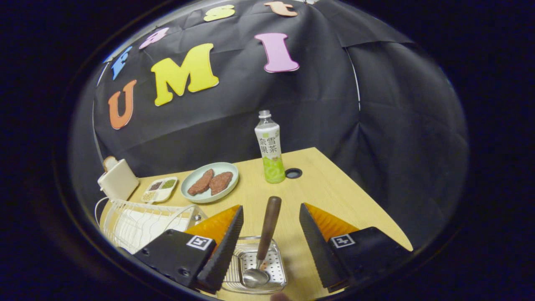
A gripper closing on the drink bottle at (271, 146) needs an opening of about 49 mm.
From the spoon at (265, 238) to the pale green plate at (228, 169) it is 394 mm.
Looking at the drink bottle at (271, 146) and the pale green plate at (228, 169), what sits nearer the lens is the drink bottle.
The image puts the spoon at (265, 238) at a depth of 108 mm.
